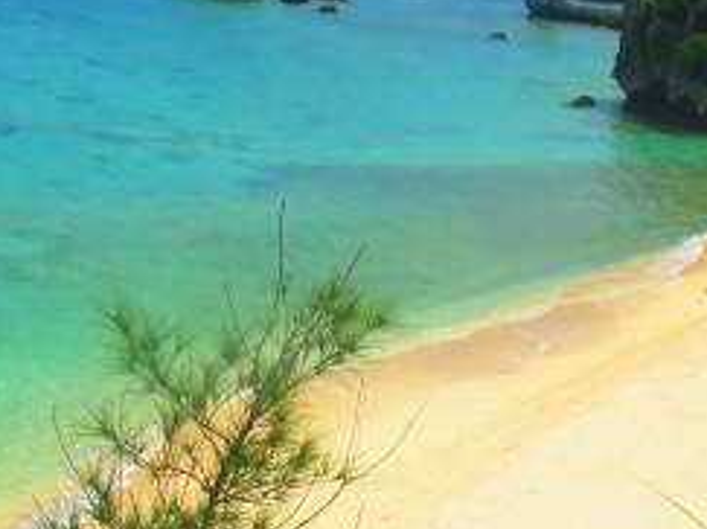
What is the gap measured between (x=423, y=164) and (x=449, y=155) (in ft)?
4.50

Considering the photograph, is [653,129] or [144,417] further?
[653,129]

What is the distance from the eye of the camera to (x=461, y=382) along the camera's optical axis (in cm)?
1437

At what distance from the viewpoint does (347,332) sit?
7322mm

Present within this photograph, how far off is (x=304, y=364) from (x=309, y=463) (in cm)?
74

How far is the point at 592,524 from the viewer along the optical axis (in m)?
9.40

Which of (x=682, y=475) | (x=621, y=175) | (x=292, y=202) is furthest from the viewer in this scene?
(x=621, y=175)

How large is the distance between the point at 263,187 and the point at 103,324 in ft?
29.7

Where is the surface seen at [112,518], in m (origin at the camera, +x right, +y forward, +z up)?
(-1.14, 6.87, -1.21)

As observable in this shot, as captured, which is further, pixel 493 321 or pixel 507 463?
pixel 493 321

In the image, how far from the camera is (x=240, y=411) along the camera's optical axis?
765cm

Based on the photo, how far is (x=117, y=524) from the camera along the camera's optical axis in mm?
6876

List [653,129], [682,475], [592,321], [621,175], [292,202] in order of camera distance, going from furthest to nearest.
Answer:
[653,129] > [621,175] > [292,202] > [592,321] > [682,475]

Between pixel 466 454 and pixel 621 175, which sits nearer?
pixel 466 454

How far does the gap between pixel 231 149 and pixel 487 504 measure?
18.6 meters

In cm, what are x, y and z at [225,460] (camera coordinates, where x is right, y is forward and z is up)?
(-60, 685, -94)

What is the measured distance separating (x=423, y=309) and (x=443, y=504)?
742 centimetres

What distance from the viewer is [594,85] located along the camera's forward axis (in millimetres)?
42748

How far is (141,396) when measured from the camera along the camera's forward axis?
524 inches

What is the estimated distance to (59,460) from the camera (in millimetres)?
12161

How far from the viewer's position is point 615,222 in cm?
2338

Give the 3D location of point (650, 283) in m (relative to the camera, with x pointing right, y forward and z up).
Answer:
(4.14, 19.15, -0.27)

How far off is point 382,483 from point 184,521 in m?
4.10
